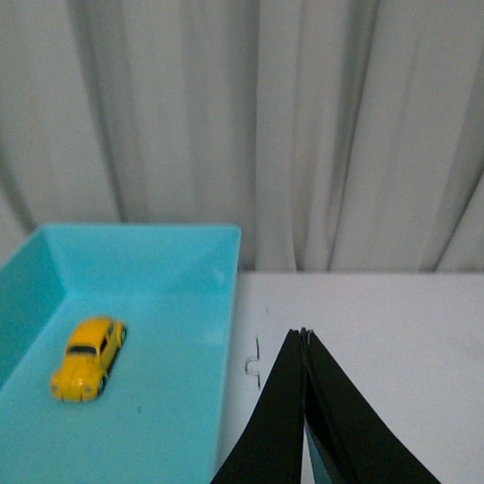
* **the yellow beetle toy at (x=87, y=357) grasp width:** 4.8 cm
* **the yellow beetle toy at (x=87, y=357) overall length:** 8.9 cm
